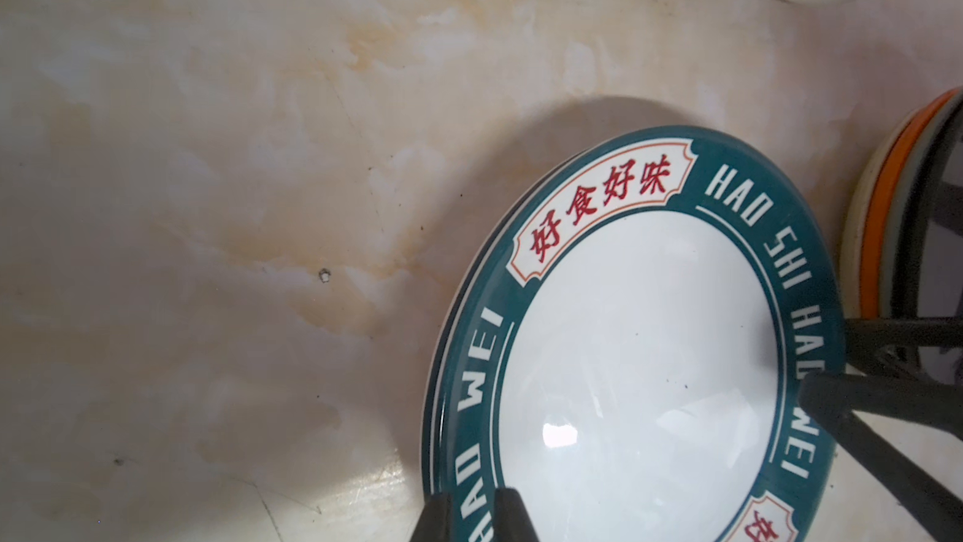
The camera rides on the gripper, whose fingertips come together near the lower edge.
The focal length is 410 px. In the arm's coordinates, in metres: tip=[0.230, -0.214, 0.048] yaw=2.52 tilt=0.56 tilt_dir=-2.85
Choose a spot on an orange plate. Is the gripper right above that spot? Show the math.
Orange plate: pixel (890, 173)
Going straight down, the gripper lands at: (434, 475)
Gap right in the image ≈ 0.204 m
Gap up in the image ≈ 0.092 m
Image right, in the arm's axes = (cos(yaw), sin(yaw)) = (cos(2.52), sin(2.52)) = (-0.813, 0.582)
Image up, in the arm's axes = (-sin(yaw), cos(yaw)) = (-0.582, -0.813)
Move = gap right × image right + gap up × image up = 0.204 × (-0.813, 0.582) + 0.092 × (-0.582, -0.813) = (-0.219, 0.044) m
New position = tip + move = (0.230, -0.214) + (-0.219, 0.044) = (0.011, -0.170) m
Length of the move = √((-0.219)² + 0.044²) = 0.223 m
Lined up (within 0.02 m)? 0.223 ≥ 0.02, so no
